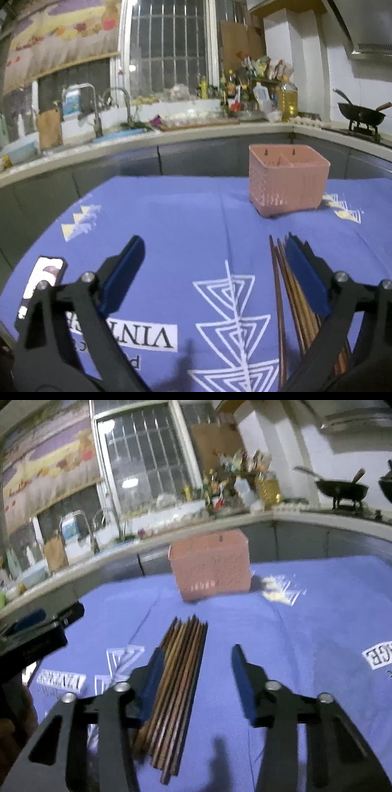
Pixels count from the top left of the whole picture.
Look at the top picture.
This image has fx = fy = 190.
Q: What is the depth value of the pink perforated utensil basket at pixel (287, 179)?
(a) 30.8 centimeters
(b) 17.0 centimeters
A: (a)
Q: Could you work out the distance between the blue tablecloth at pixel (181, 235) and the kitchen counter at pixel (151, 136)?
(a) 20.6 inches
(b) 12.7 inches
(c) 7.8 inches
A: (a)
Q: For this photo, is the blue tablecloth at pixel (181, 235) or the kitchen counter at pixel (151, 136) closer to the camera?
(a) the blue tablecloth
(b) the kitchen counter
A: (a)
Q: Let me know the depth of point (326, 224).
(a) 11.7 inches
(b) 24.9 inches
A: (a)
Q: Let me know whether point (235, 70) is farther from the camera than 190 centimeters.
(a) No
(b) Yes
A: (a)
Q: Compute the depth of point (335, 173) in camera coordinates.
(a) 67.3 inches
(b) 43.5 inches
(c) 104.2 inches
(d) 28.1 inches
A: (d)
